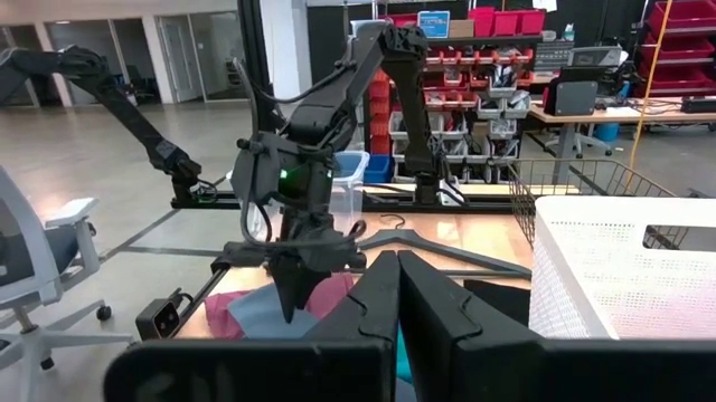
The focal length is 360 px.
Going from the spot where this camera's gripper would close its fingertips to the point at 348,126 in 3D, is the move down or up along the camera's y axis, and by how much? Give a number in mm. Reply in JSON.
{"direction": "up", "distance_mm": 117}

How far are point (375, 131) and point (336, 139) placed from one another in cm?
266.3

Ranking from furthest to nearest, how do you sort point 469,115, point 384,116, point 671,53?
1. point 671,53
2. point 384,116
3. point 469,115

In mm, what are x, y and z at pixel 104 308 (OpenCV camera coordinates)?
(-1359, 551, 1898)

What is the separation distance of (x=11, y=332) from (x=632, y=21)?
625.2 cm

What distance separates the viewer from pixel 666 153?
3763 millimetres

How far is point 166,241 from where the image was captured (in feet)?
8.759

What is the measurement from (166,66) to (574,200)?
6.608 metres

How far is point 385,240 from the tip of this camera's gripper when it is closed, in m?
0.613

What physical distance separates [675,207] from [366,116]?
2.761 metres

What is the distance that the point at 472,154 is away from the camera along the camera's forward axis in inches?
100.86

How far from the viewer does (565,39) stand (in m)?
4.503

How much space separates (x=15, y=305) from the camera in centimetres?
124.2

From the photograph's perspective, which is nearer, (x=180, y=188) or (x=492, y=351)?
(x=492, y=351)

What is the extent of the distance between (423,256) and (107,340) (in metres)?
1.679

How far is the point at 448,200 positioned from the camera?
84.5 cm

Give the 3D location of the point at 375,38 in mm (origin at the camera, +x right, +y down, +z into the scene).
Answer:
(22, -243, 523)

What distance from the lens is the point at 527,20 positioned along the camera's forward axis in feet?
7.105

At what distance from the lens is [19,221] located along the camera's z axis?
1.182m

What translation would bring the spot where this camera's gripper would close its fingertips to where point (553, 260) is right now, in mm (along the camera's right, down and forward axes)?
(144, 26, 178)

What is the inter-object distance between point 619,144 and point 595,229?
4681 millimetres

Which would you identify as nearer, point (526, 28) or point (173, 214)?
point (526, 28)

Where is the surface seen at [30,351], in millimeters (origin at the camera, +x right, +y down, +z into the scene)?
(-1382, 613, 1501)

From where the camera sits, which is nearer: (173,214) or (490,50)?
(490,50)

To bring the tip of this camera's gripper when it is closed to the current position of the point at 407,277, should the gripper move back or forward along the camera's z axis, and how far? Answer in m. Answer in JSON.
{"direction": "back", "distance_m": 0.025}

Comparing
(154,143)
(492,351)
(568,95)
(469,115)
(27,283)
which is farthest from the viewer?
(469,115)

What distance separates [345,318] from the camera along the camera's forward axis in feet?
0.212
